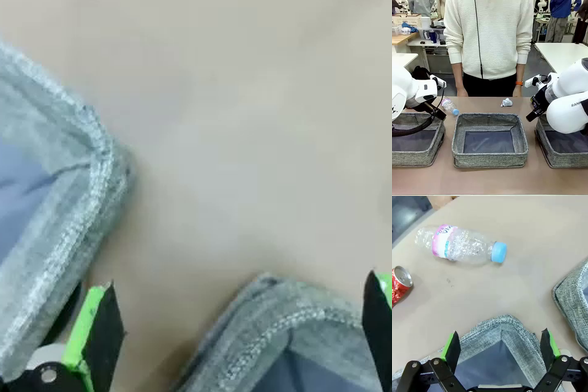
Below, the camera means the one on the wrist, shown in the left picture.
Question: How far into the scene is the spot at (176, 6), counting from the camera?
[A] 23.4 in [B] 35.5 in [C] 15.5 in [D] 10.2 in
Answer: D

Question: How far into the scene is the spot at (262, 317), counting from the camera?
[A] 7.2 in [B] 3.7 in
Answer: A

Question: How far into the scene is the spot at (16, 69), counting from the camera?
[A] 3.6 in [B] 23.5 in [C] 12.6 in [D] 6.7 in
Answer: D

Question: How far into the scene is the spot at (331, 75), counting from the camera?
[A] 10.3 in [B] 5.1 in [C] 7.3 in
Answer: A

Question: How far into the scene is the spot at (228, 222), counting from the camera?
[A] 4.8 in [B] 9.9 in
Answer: B

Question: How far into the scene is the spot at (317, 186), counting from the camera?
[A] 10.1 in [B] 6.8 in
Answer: A

